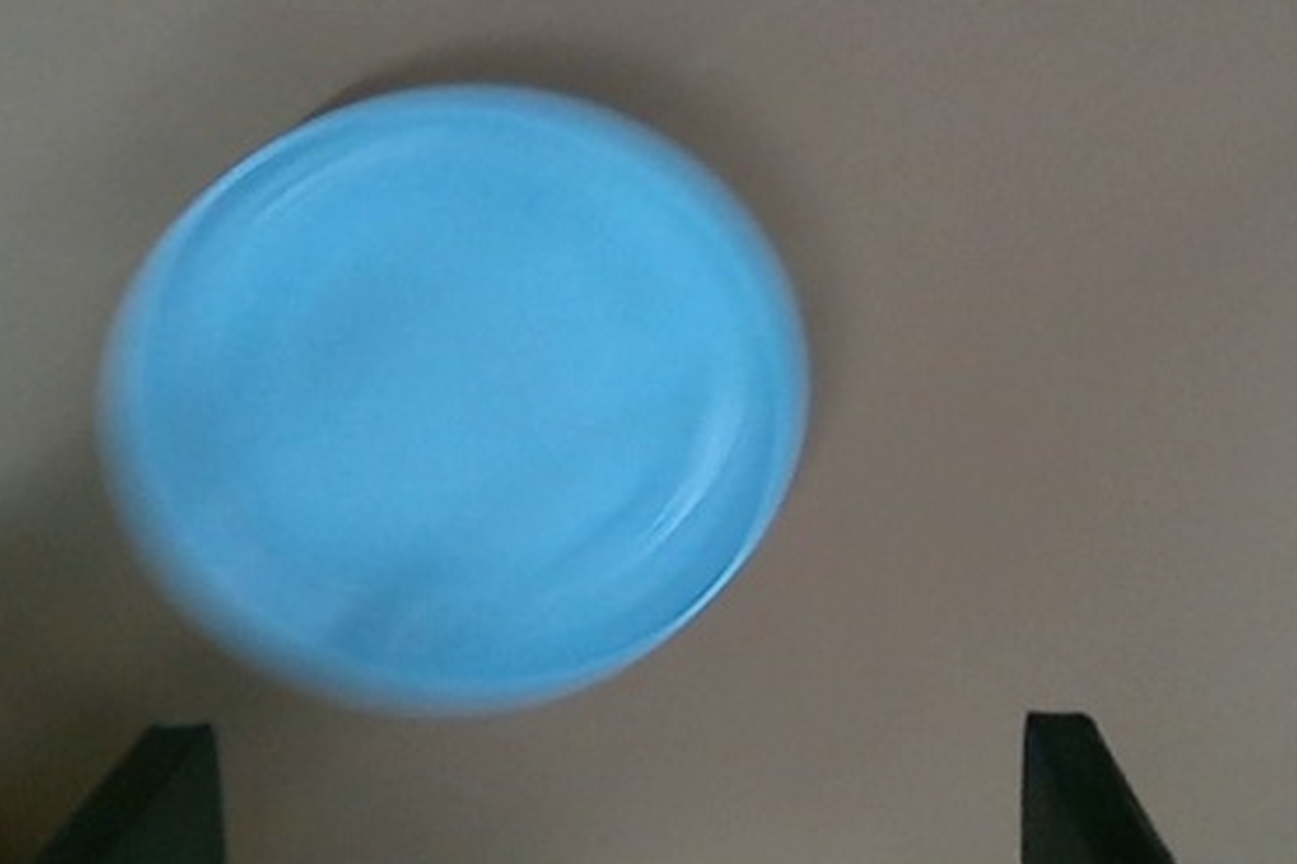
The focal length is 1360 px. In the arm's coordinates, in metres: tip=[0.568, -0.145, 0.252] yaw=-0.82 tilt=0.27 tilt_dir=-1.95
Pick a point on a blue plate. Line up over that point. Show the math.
Blue plate: pixel (452, 379)
Where the gripper would land: (578, 172)
Gap right in the image ≈ -0.043 m
Gap up in the image ≈ -0.065 m
Image right, in the arm's axes = (cos(yaw), sin(yaw)) = (cos(-0.82), sin(-0.82)) = (0.682, -0.731)
Image up, in the arm's axes = (-sin(yaw), cos(yaw)) = (0.731, 0.682)
Move = gap right × image right + gap up × image up = -0.043 × (0.682, -0.731) + (-0.065) × (0.731, 0.682) = (-0.077, -0.013) m
Target = tip + move = (0.568, -0.145) + (-0.077, -0.013) = (0.491, -0.158) m
Distance to move = √((-0.077)² + (-0.013)²) = 0.078 m
Lined up before the move (within 0.02 m)? 0.078 ≥ 0.02, so no
